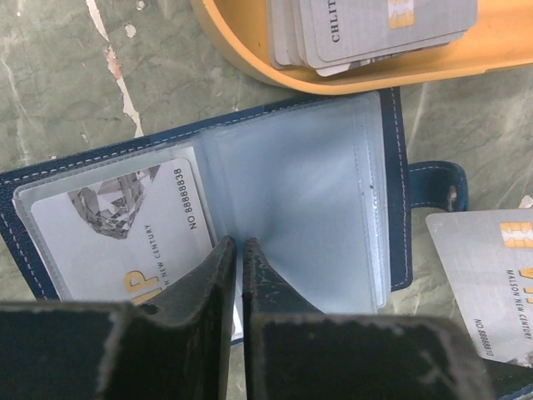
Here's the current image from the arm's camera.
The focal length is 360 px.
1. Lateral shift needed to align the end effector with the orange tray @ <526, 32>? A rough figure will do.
Around 119 mm to the right.
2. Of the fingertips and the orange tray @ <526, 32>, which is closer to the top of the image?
The orange tray @ <526, 32> is closer to the top edge than the fingertips.
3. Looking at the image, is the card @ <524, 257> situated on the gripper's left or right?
I'd say right.
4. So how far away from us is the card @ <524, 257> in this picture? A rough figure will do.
About 117 mm.
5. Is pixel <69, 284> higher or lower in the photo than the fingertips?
Pixel <69, 284> is lower in the photo.
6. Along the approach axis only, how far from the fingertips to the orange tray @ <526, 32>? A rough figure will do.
I'd say 69 mm.
